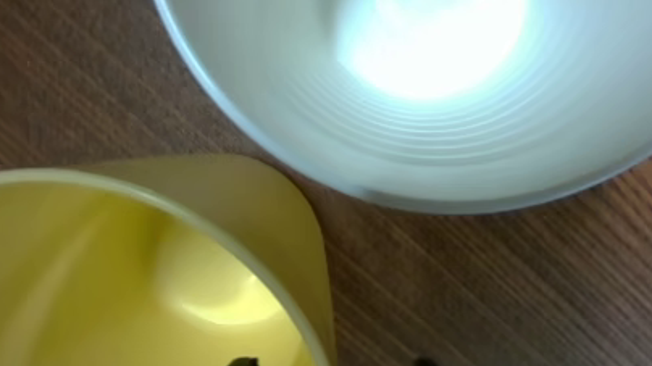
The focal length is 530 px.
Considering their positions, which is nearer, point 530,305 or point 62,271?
point 62,271

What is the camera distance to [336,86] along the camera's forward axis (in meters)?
0.141

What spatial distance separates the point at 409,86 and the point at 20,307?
0.107 metres

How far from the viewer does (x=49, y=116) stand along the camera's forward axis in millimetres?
157

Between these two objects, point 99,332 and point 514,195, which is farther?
point 99,332

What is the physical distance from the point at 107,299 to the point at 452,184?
0.347ft

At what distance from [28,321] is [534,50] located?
0.444 feet

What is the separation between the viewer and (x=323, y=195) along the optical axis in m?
0.150

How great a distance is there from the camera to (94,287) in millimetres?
136

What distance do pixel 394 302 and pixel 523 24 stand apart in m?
0.084

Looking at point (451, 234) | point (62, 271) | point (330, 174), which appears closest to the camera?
point (330, 174)

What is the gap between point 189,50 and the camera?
0.065m

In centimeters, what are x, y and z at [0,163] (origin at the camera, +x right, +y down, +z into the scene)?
(-10.0, -0.6, 16.2)

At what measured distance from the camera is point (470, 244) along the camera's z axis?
0.147 metres

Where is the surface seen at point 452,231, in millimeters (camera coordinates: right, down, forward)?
(36, 14, 147)

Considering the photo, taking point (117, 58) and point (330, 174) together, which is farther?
point (117, 58)

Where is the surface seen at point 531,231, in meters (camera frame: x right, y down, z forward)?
(0.058, 0.014, 0.144)

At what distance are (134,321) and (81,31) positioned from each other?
0.084 metres

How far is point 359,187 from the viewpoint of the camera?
66 millimetres

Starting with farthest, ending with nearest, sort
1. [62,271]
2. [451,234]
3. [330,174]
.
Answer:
[451,234]
[62,271]
[330,174]

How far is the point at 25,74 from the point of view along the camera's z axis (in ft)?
0.511

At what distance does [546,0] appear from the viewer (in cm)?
13.0

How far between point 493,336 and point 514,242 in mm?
29
